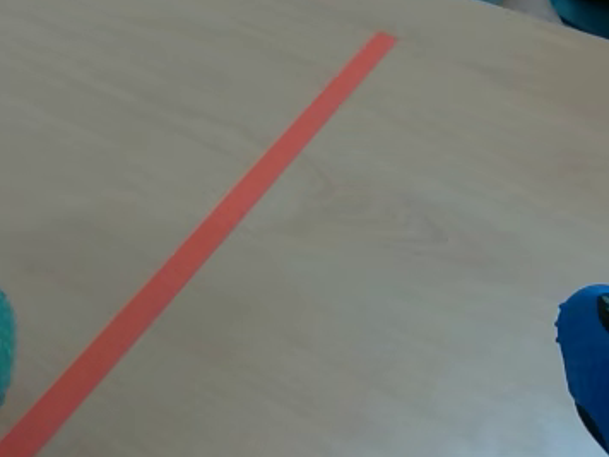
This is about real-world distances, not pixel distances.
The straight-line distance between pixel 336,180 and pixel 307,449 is 193 mm.
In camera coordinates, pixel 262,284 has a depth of 396 mm.
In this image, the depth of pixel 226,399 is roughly 346 mm.
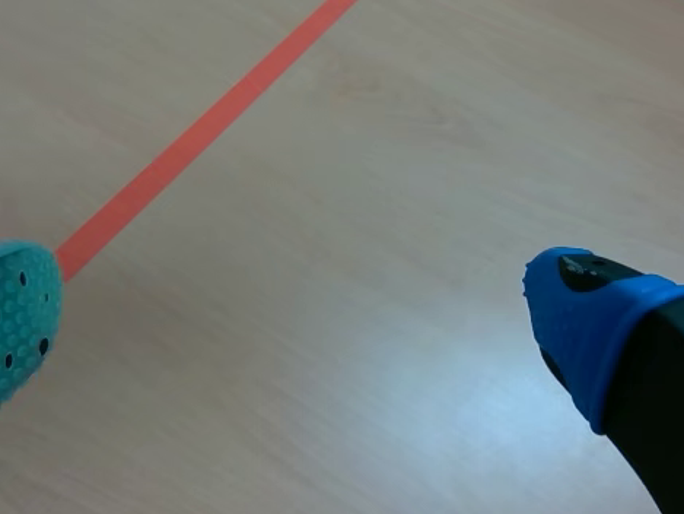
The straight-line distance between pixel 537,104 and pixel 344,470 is 304 mm.
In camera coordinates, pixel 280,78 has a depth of 415 mm.
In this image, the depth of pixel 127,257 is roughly 327 mm.
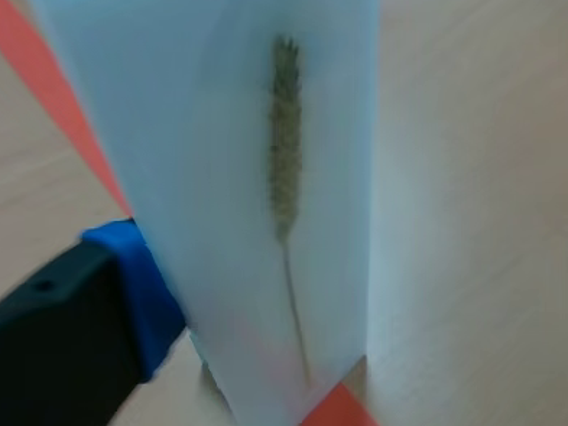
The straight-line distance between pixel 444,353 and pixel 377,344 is 21 mm.
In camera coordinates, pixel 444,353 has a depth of 177 mm.
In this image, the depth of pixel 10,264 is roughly 214 mm.
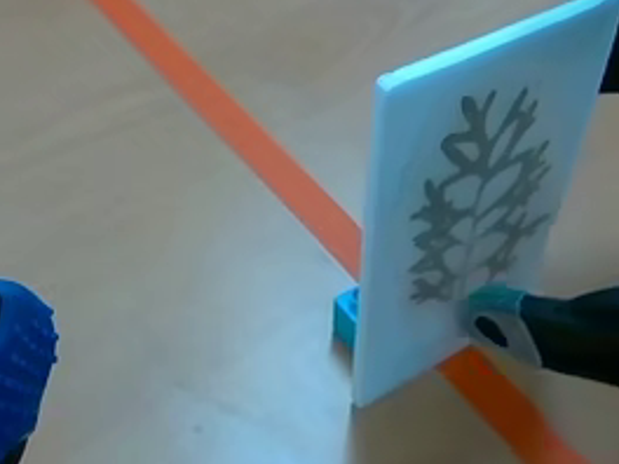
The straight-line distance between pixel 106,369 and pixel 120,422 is 25 mm.
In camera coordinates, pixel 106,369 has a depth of 358 mm.
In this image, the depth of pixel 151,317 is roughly 375 mm.
